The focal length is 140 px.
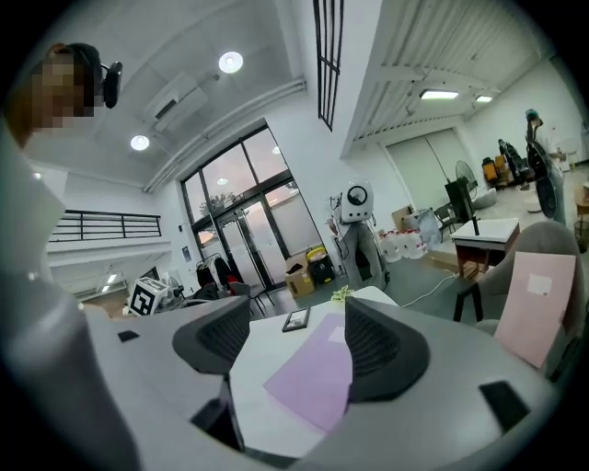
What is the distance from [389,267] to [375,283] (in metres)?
0.83

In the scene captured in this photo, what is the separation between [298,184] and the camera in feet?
10.44

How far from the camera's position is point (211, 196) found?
389.0cm

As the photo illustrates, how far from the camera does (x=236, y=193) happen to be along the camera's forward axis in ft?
12.26

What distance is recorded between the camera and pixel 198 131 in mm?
3233

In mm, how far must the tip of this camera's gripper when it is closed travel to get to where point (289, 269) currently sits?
2918

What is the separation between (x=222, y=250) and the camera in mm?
3792

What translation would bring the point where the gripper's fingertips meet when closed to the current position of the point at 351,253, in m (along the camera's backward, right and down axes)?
(-1.424, 0.666, 0.217)

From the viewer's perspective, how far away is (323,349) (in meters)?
0.31

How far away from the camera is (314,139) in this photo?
3085mm

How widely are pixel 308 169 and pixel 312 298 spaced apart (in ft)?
9.15

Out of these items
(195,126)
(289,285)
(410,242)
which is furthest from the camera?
(195,126)

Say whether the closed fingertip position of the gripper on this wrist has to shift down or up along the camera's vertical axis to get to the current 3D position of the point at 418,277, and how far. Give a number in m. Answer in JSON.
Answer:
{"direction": "down", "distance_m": 0.576}

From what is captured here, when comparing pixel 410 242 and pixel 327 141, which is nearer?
pixel 410 242

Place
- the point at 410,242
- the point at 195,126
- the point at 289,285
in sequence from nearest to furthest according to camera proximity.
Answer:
the point at 410,242 < the point at 289,285 < the point at 195,126

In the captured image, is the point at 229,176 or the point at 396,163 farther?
the point at 229,176

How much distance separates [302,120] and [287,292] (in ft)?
14.44

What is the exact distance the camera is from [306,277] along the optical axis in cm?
256.9

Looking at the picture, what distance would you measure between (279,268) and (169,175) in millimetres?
4715

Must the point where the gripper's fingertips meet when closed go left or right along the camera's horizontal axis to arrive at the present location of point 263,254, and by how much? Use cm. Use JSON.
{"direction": "left", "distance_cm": 80.7}

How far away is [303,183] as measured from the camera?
3.16 meters

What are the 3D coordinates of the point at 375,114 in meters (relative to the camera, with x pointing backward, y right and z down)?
(-1.979, 1.555, -2.229)

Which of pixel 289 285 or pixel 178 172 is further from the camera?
pixel 178 172

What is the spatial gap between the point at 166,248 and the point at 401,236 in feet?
21.16

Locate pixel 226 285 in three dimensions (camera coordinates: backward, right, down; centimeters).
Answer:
(-325.3, -174.5, 144.0)

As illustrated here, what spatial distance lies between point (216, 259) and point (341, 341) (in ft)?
12.24

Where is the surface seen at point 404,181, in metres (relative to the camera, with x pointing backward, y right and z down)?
(-2.740, 2.667, -1.175)
